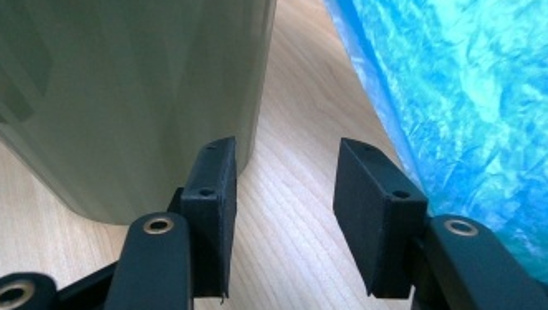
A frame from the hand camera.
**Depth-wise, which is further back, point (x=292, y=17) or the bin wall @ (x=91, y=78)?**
point (x=292, y=17)

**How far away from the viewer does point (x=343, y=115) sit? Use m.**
0.31 metres

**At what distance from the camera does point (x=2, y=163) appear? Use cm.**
25 centimetres

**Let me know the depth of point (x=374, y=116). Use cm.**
31 centimetres

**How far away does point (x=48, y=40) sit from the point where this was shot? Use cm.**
11 centimetres

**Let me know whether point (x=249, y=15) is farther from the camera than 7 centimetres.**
yes

